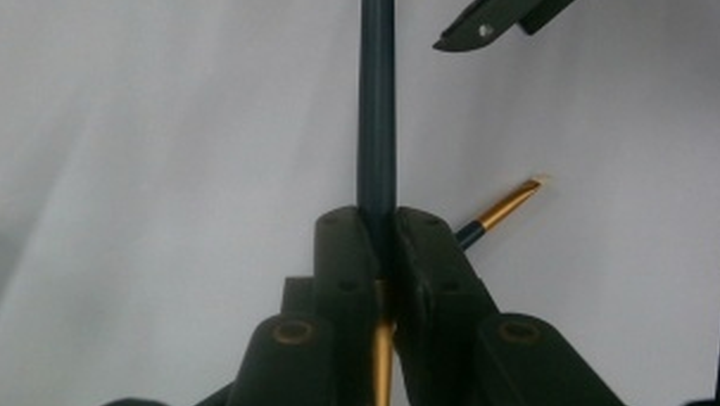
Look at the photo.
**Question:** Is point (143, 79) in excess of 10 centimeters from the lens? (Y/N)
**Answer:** Y

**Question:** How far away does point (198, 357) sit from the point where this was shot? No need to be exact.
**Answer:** 18 centimeters

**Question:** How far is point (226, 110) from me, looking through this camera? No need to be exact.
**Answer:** 21 centimeters

